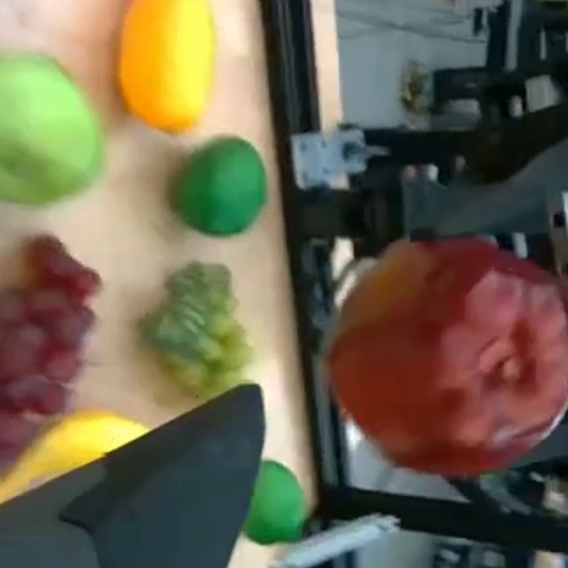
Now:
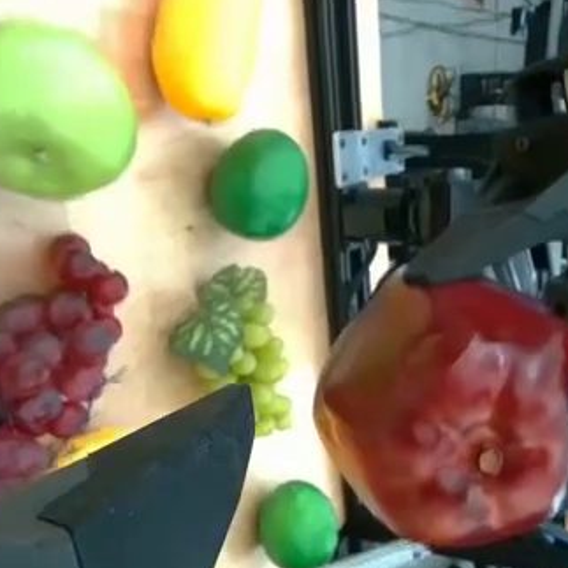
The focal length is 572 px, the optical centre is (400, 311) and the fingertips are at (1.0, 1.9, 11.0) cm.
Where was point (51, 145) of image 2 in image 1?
[29, 158]
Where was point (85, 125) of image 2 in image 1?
[58, 141]
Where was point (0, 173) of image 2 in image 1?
out of view
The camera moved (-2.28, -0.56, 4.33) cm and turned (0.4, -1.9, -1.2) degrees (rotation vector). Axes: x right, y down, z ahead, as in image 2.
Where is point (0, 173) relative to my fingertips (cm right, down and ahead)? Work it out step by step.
In image 1: out of view, so can't triangulate
Depth by eye ≈ 23.4 cm
Right of the camera ≈ -16.6 cm
Down from the camera ≈ -5.7 cm
Offset = (right, down, depth) − fingertips = (-16.6, -5.7, 23.4) − (1.0, 1.9, 11.0) = (-17.6, -7.6, 12.4) cm
Between the fingers? no
